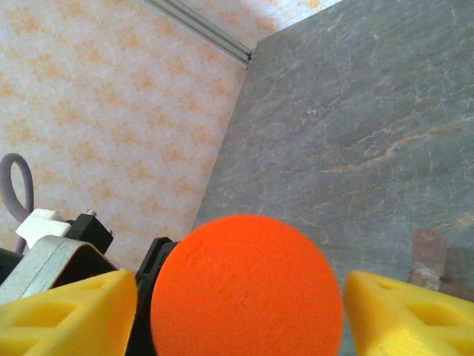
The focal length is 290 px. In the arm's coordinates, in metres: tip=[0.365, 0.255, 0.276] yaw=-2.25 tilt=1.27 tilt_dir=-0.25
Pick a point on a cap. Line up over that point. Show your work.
Cap: at (247, 290)
Spot straight below the gripper: (241, 284)
Error right in the picture: about 0.008 m
Error up in the picture: about -0.004 m
Picture right, in the arm's axes = (cos(yaw), sin(yaw)) = (cos(-2.25), sin(-2.25)) = (-0.628, -0.778)
Picture up, in the arm's axes = (-sin(yaw), cos(yaw)) = (0.778, -0.628)
Move = error right * picture right + error up * picture up = 0.008 * (-0.628, -0.778) + (-0.004) * (0.778, -0.628) = (-0.008, -0.004) m
New position = tip + move = (0.365, 0.255) + (-0.008, -0.004) = (0.357, 0.251) m
Length of the move = sqrt((-0.008)^2 + (-0.004)^2) = 0.009 m
Lined up before moving (within 0.02 m)? 0.009 < 0.02, so yes
